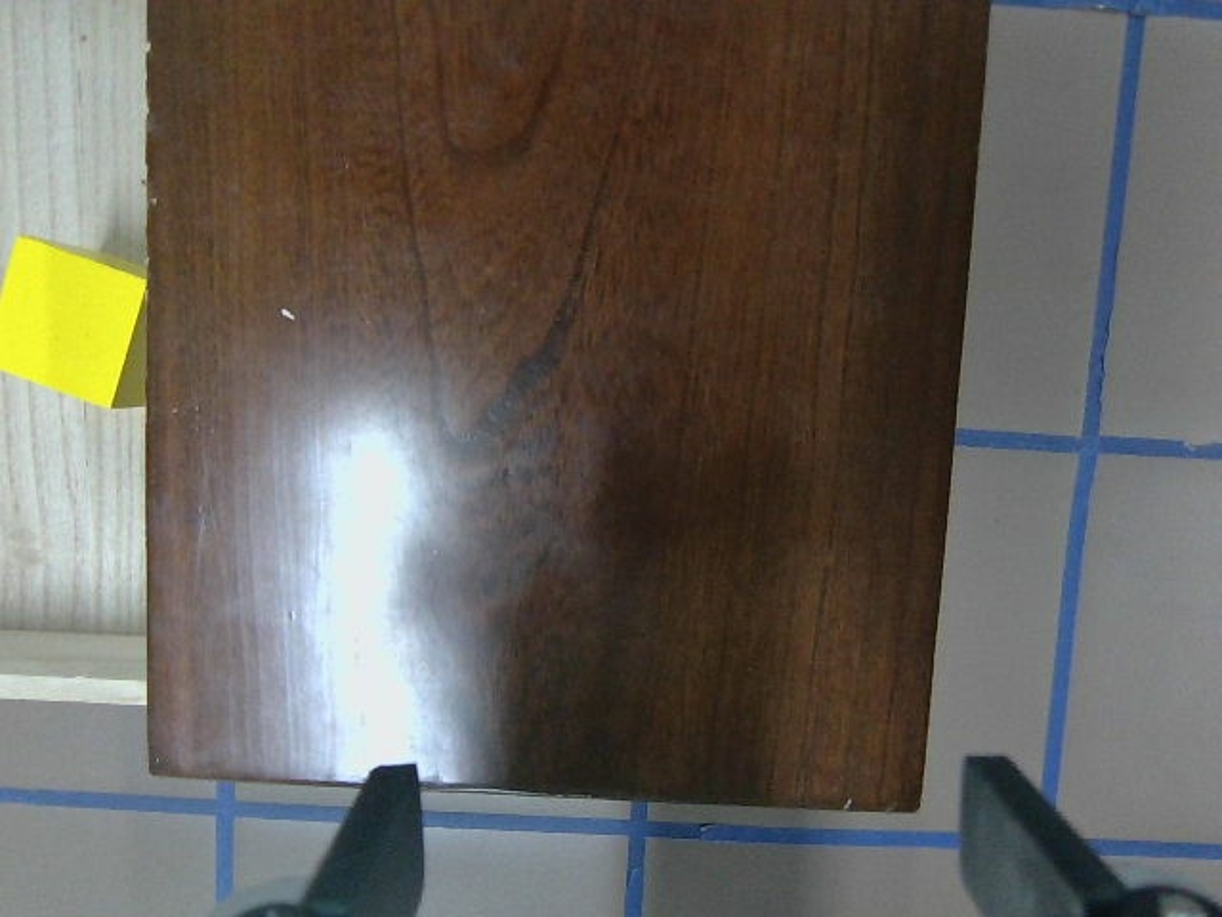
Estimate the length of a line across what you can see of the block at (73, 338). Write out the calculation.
True size ≈ 5.3 cm
Opposite edges: (73, 251), (73, 398)
Apparent size = 398 - 251 = 147 px
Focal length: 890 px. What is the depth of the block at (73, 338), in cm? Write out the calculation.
Distance from the camera = focal length · true size / apparent size = 890 · 5.3 / 147 = 32.1 cm
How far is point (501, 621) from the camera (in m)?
0.29
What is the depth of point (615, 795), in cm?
29.8
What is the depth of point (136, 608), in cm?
38.1
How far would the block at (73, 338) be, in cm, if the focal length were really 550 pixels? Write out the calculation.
Distance from the camera = focal length · true size / apparent size = 550 · 5.3 / 147 = 19.8 cm
